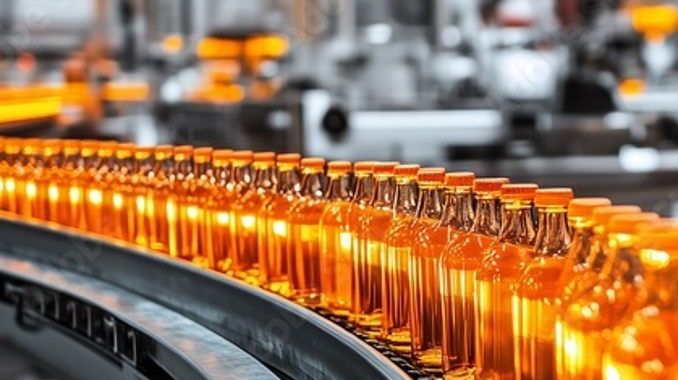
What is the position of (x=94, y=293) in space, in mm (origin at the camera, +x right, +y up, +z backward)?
(-374, -160, -1920)

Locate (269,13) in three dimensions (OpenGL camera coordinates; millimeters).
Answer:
(-402, 1040, -7234)

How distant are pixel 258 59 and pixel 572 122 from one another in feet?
6.71

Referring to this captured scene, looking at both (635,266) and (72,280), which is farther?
(72,280)

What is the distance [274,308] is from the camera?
1550mm

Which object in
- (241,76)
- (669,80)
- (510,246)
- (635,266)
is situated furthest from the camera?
(669,80)

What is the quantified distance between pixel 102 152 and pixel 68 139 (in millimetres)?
210

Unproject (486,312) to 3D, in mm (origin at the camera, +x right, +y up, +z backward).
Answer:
(152, -127, -1236)

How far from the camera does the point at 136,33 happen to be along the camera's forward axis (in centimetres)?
1101

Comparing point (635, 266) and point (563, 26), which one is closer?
point (635, 266)

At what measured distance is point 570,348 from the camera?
1036 mm

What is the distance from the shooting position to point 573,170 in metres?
5.36

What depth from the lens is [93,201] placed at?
2.45m

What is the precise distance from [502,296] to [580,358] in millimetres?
206

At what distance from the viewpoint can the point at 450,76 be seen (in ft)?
33.2

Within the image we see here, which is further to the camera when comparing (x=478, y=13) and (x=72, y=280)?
(x=478, y=13)

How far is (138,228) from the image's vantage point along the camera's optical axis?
7.67 ft

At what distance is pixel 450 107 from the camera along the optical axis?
7.47 m

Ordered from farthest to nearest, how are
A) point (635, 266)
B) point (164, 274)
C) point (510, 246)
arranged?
point (164, 274), point (510, 246), point (635, 266)

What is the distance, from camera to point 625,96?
27.0ft

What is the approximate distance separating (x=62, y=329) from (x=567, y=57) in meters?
7.03

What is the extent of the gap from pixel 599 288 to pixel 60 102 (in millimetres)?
6662

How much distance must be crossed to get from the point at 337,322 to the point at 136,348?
0.29 meters
